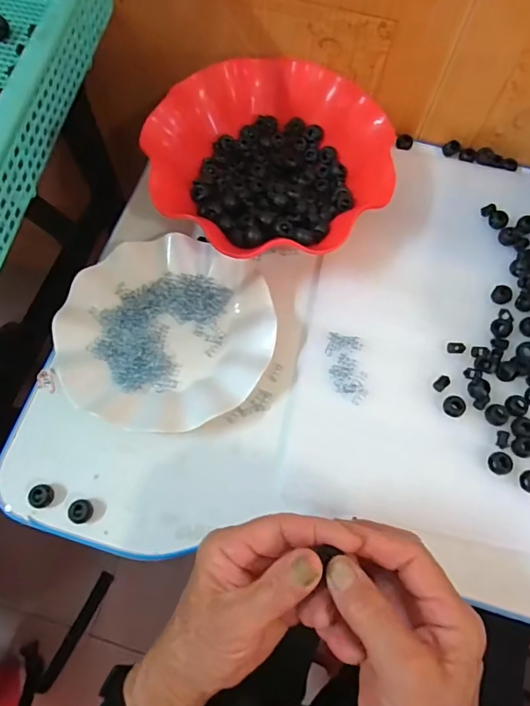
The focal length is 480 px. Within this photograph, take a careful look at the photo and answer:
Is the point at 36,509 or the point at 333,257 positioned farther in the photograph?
the point at 333,257

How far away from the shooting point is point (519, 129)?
49.0cm

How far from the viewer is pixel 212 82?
47.9 cm

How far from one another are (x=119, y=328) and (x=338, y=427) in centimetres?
20.9

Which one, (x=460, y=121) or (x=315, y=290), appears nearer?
(x=315, y=290)

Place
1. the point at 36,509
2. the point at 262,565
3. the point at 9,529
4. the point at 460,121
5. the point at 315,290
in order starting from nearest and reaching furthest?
the point at 262,565 < the point at 36,509 < the point at 315,290 < the point at 460,121 < the point at 9,529

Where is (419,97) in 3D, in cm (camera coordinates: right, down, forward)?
(16.0, -26.4, 49.2)

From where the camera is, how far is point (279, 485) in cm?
38.5

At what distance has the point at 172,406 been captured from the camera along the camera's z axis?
1.270 feet

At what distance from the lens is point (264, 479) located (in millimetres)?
387

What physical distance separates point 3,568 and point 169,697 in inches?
37.76

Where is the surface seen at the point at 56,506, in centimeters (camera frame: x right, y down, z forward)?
(-16.5, 12.1, 37.5)

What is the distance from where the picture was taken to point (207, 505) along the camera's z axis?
379 mm

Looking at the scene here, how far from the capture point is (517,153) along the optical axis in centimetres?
51.3

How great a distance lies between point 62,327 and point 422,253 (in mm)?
340

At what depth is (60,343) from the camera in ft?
1.318

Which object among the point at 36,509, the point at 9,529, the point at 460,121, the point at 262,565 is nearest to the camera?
the point at 262,565

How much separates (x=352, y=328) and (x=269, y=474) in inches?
5.80

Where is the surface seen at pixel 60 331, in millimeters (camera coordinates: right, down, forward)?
(-175, -19, 407)

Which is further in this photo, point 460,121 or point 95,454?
point 460,121

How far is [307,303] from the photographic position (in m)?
0.449

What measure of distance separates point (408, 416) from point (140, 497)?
228 mm

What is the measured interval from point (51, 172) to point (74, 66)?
203 millimetres
